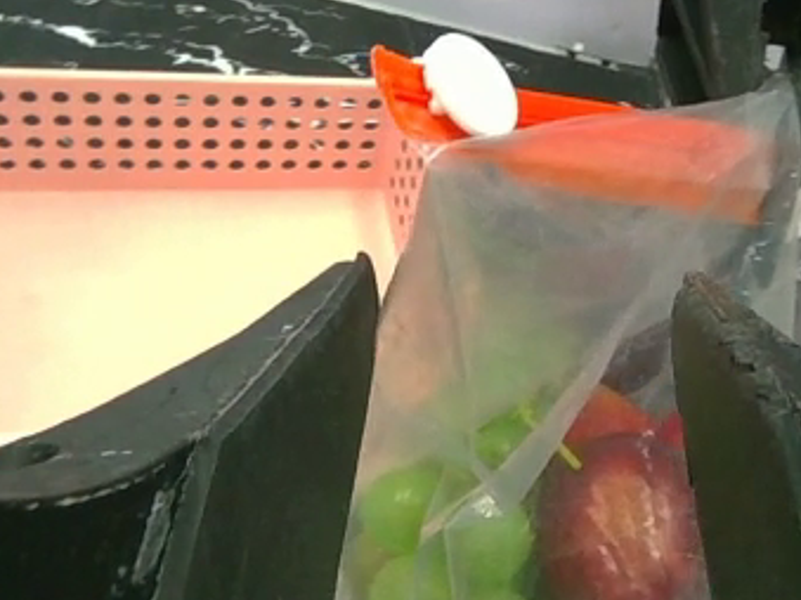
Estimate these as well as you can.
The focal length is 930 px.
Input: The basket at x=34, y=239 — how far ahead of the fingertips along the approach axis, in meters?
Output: approximately 0.203 meters
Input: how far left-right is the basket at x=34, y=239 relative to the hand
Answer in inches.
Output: left 10.3 inches
